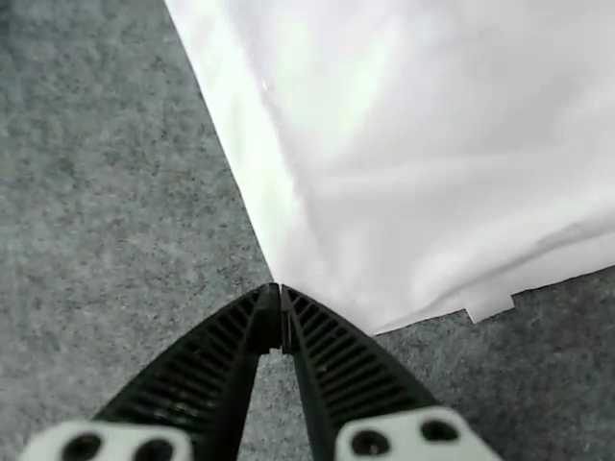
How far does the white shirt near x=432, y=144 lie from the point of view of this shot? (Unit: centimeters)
I'd say 14.0 centimeters.
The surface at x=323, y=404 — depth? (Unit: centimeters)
About 8.4 centimeters from the camera.
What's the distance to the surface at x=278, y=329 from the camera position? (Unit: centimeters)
12.0 centimeters or so.
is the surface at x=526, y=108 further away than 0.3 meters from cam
nope
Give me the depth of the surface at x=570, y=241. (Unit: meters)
0.145 meters from the camera.
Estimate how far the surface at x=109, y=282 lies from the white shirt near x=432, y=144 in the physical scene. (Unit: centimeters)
Roughly 11.9 centimeters.
